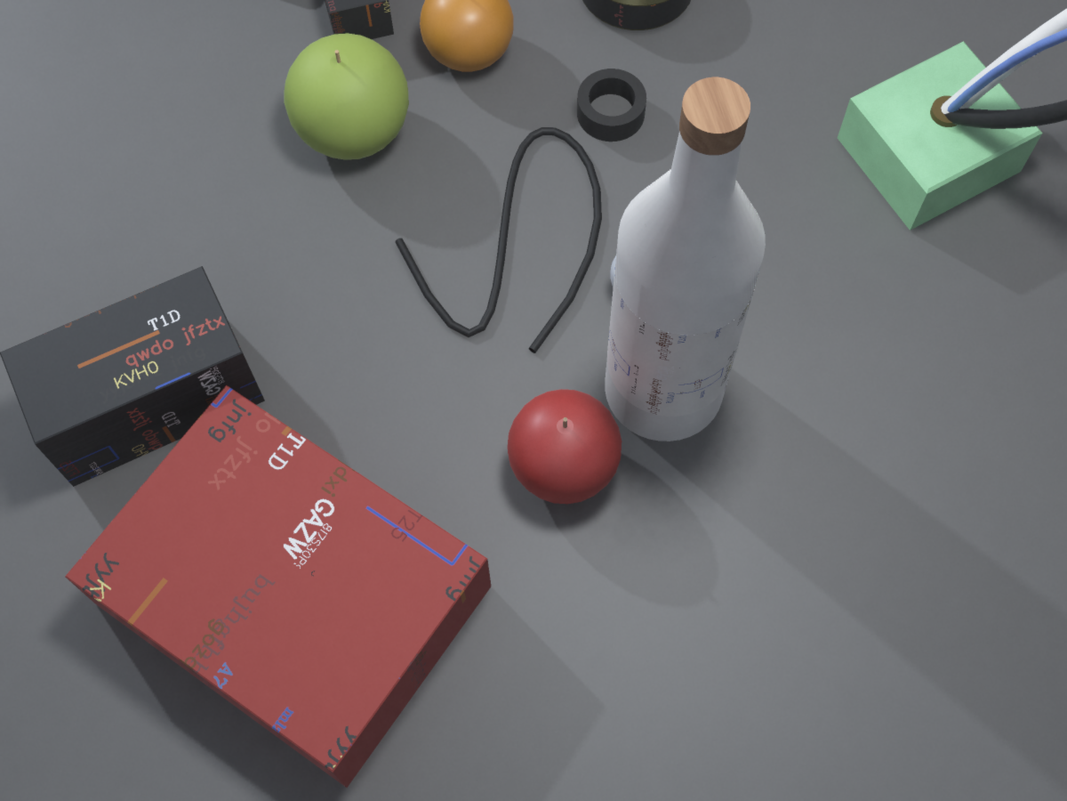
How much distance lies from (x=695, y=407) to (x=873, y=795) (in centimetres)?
24.3

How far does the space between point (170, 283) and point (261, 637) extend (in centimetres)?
22.6

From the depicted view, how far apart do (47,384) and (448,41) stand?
352 mm

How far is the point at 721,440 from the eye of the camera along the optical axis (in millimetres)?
869

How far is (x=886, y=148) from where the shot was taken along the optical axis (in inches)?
35.57

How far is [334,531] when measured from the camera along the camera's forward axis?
0.79 metres

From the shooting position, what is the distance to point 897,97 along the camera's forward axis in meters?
0.91

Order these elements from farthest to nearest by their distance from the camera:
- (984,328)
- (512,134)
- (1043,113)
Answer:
(512,134)
(984,328)
(1043,113)

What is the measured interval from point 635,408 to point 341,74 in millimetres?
289

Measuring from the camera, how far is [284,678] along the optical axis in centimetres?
75.3

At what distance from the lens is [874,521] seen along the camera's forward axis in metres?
0.85

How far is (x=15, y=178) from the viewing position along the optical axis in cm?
95.3

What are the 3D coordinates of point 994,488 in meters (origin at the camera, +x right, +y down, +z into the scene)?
(0.285, 0.054, 0.855)

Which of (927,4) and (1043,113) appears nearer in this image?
(1043,113)

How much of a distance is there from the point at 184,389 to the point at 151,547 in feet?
0.32

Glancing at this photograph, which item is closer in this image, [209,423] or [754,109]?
[209,423]

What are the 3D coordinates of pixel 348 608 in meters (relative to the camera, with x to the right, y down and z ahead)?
(-0.103, 0.115, 0.769)

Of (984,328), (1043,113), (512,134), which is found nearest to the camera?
(1043,113)

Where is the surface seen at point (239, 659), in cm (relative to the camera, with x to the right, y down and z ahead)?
(-16.1, 14.2, 75.8)

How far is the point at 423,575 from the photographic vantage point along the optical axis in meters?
0.78

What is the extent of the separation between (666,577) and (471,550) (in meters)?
0.13

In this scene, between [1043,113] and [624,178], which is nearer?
[1043,113]

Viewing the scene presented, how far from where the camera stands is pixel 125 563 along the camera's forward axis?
78.0 centimetres
